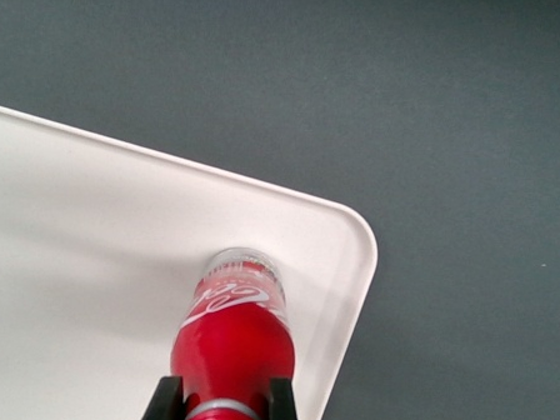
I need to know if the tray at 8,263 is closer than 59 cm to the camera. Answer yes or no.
Yes
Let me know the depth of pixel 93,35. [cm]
Pixel 93,35 has a depth from the camera of 27 cm.
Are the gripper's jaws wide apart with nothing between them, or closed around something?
The jaws appear to be closed around the neck end of a red bottle.
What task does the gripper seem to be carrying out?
It seems to be picking up or putting down a red bottle at a white tray.
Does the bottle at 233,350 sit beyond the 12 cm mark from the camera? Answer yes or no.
Yes
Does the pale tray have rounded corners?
Yes, its visible corner is rounded.
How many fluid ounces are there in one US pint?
There are 16 US fluid ounces in one US pint.
